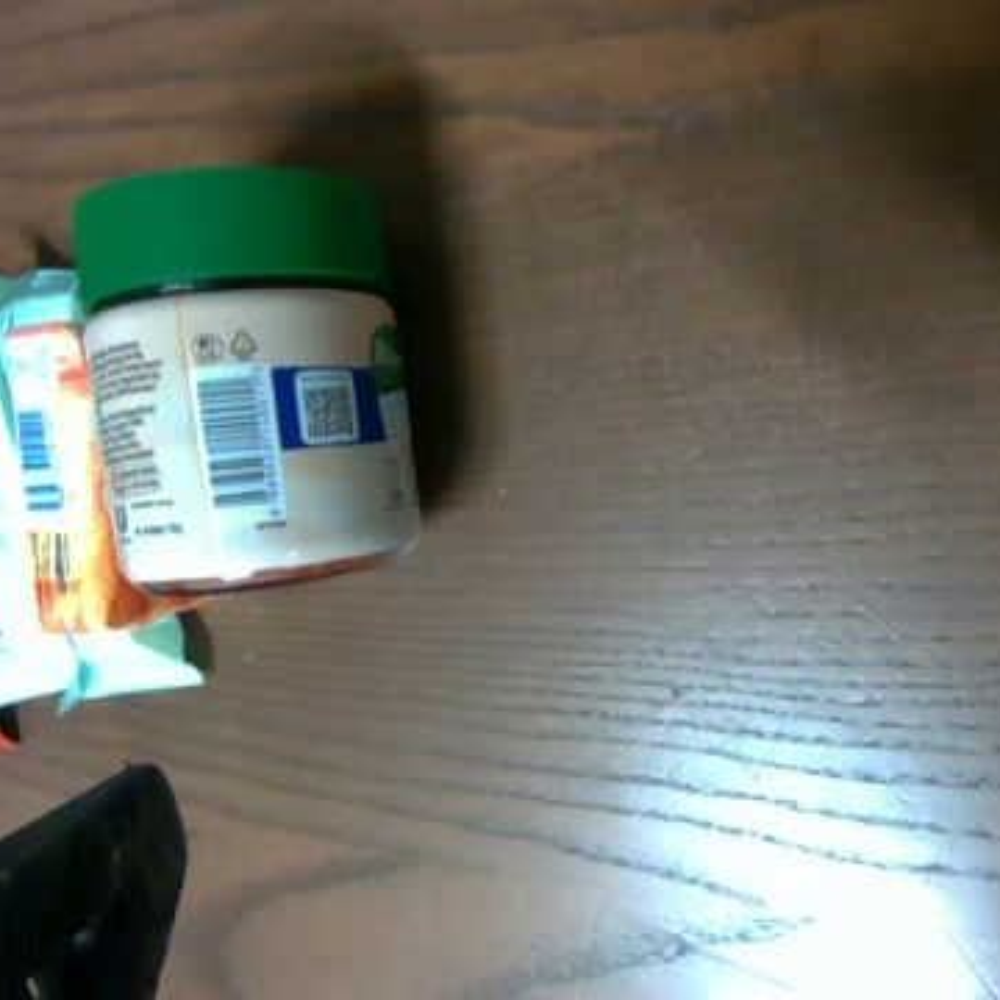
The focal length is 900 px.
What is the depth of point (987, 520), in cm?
18.6
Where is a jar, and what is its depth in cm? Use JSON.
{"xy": [240, 337], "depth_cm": 18.0}
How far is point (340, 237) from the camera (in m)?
0.195
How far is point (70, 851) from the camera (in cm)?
7.8
